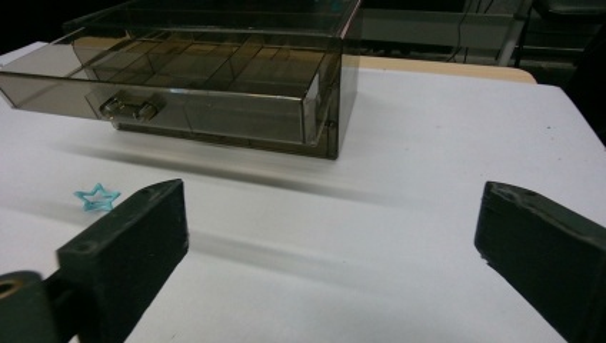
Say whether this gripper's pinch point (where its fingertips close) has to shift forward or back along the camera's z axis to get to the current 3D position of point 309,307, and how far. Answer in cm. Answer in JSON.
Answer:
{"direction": "forward", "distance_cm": 6.4}

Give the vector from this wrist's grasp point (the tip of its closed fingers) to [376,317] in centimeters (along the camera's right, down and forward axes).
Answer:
(3.2, 7.5, 5.9)

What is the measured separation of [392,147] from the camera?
284mm

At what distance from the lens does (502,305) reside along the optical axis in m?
0.173

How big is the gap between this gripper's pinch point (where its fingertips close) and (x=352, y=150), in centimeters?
17.6

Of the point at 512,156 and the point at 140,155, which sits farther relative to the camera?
the point at 140,155

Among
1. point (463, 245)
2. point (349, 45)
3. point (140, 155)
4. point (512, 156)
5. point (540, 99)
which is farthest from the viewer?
point (540, 99)

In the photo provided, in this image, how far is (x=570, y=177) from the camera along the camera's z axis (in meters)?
0.246

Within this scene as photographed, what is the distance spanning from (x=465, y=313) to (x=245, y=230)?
144 mm

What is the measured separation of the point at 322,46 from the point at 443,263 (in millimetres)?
162

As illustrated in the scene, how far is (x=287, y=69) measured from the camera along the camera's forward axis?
22.8 cm

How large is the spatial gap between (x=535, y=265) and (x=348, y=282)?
0.126m

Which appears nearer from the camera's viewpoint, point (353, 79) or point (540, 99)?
point (353, 79)

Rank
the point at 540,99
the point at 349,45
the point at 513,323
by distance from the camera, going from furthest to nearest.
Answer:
the point at 540,99 → the point at 349,45 → the point at 513,323

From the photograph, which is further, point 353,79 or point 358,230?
point 353,79

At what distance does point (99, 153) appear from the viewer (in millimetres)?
296

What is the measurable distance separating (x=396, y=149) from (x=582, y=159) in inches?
6.06

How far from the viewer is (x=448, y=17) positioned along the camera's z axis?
4.283 ft

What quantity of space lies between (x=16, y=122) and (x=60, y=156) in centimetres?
11.1

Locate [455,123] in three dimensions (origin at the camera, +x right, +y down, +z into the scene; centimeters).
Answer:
(15.2, -4.7, 30.8)

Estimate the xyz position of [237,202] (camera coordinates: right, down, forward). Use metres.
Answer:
(-0.050, 0.024, 0.241)

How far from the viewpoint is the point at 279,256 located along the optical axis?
0.666ft

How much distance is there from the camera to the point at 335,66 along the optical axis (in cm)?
20.9

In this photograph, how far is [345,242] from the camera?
0.209 metres

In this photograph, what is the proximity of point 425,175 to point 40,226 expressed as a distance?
300 millimetres

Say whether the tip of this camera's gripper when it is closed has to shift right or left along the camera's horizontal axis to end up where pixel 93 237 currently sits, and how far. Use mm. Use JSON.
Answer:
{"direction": "left", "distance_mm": 49}

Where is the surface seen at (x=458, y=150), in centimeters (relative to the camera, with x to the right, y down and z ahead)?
(13.9, -1.8, 27.7)
